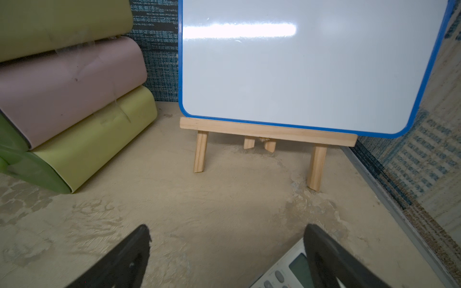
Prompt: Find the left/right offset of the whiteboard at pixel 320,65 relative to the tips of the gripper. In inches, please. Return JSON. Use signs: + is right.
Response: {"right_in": 4.4}

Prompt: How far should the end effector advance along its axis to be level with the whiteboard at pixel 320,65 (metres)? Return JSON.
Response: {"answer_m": 0.153}

